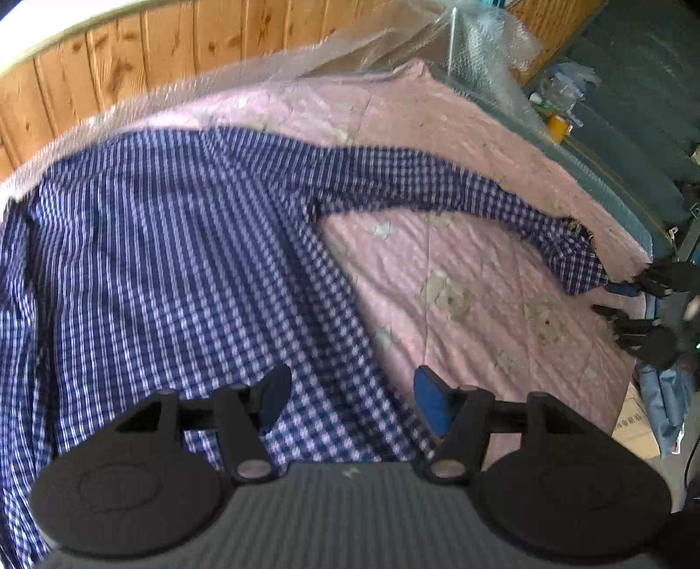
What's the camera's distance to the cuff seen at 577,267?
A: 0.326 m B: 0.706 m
A: 0.326 m
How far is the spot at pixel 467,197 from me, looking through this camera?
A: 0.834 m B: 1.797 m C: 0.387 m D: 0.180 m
C: 0.387 m
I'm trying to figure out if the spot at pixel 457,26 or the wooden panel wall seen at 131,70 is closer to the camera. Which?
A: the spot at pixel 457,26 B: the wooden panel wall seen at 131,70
B: the wooden panel wall seen at 131,70
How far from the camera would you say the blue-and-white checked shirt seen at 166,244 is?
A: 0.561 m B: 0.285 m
B: 0.285 m
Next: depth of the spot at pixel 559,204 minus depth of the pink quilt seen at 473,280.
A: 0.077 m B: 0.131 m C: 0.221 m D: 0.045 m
B: 0.131 m
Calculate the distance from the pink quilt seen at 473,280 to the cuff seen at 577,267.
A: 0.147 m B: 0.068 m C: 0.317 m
A: 0.147 m
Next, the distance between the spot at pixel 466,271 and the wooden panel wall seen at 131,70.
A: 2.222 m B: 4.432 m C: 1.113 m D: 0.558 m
D: 0.558 m
